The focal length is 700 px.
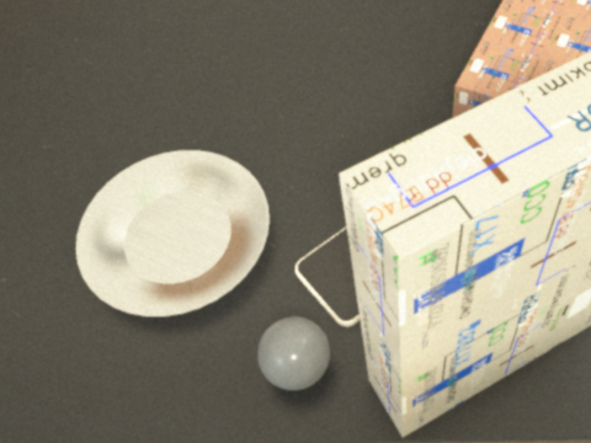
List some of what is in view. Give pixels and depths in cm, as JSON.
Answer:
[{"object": "box", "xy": [528, 212], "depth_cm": 32.0}, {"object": "ball", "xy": [293, 353], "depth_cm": 52.9}, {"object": "plate", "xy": [172, 233], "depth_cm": 66.2}]

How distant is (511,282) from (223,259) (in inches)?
12.37

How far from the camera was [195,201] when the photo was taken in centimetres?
67.8

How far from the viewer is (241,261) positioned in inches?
24.55

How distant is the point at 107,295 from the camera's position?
2.036 ft

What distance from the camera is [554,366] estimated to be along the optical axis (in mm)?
548

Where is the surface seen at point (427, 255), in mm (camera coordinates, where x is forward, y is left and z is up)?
(304, -58, -15)

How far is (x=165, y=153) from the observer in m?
0.694

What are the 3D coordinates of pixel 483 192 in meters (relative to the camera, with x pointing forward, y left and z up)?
(0.304, -0.083, 0.013)

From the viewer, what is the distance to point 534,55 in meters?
0.645

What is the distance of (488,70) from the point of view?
2.108 ft

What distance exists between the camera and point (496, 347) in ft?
1.550

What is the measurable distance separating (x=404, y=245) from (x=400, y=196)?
0.083 feet

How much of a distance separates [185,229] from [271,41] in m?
0.252
